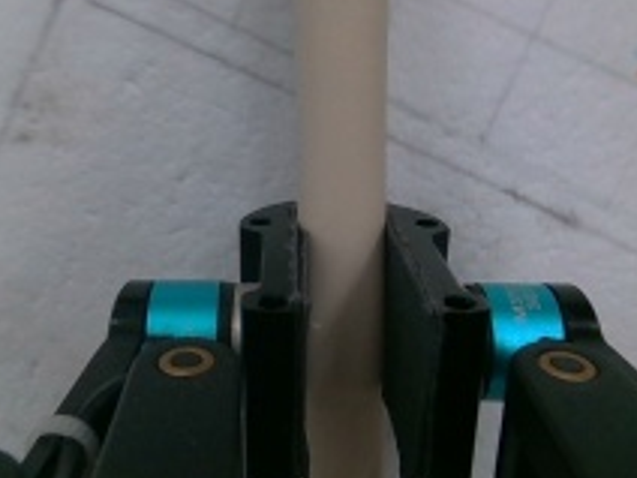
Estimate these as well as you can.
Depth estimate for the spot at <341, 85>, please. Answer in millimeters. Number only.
88
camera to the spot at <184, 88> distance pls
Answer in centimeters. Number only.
11.3
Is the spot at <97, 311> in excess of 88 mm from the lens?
Yes
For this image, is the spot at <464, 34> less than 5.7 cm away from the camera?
No
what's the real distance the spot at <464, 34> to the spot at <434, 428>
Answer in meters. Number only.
0.069
